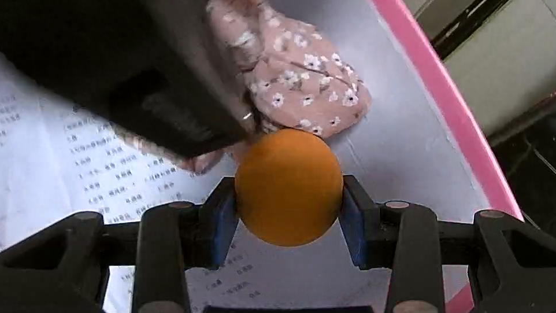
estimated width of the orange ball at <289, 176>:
3.3 cm.
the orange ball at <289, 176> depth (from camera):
12.6 cm.
